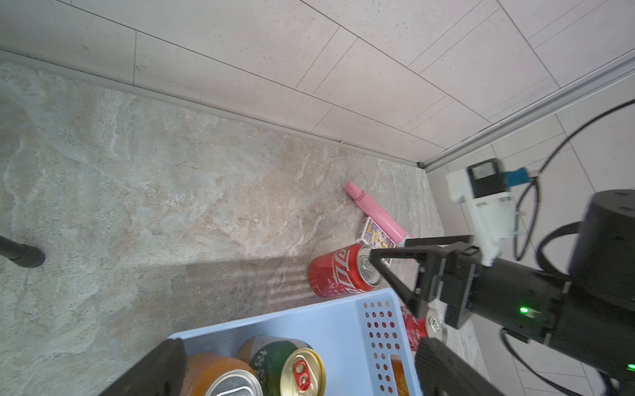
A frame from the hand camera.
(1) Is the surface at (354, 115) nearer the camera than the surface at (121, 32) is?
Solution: no
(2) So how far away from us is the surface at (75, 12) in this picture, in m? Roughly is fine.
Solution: 0.26
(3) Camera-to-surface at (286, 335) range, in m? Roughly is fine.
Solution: 0.35
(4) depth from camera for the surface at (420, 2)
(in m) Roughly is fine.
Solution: 0.34
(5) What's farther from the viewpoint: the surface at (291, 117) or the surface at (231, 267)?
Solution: surface at (291, 117)
